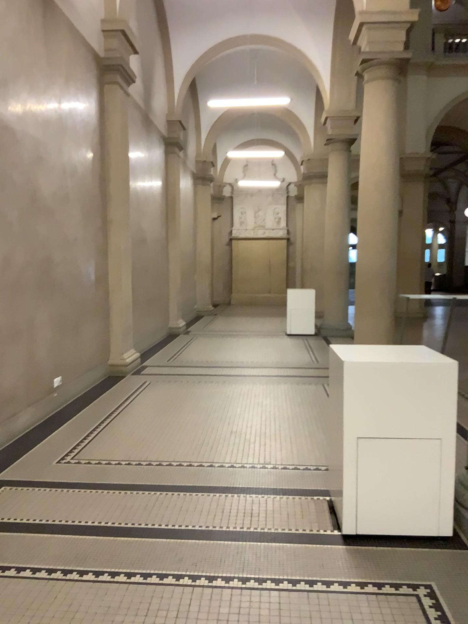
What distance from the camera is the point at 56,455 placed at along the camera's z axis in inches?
163

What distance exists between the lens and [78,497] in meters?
3.38

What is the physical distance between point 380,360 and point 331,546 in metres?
1.02

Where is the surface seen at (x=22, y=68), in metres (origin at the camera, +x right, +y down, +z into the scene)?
(-1.87, -2.13, 4.58)

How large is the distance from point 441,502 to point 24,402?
3.56 metres

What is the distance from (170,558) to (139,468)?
1.26 meters

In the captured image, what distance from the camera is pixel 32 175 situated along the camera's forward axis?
4773 millimetres

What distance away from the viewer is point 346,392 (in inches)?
111

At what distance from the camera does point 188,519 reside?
3088 millimetres

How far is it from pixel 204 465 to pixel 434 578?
1.83 metres

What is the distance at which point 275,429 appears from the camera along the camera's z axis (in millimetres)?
4695

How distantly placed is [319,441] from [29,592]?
260cm

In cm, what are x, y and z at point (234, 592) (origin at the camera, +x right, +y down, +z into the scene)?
(0, 130, 240)

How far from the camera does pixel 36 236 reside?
4875mm

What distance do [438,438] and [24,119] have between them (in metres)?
4.25

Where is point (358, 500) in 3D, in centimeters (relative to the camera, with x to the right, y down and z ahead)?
(68, 105, 288)

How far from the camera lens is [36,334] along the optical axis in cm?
490

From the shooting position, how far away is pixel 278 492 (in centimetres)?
345
